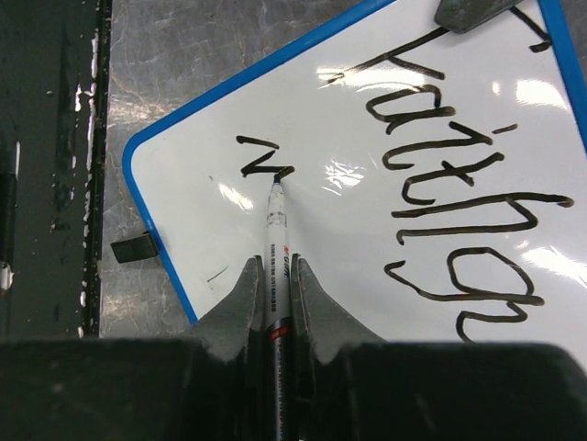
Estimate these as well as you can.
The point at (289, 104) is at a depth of 179 mm.
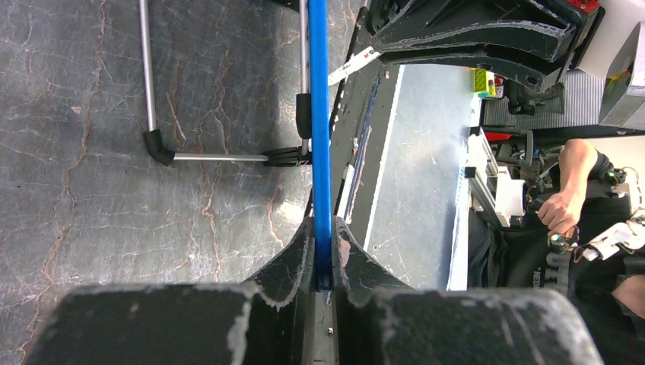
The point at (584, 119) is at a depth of 3250 mm.
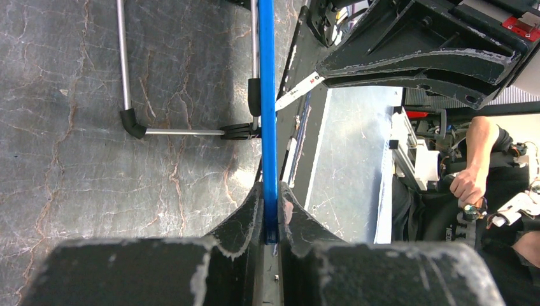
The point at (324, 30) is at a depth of 464 mm.
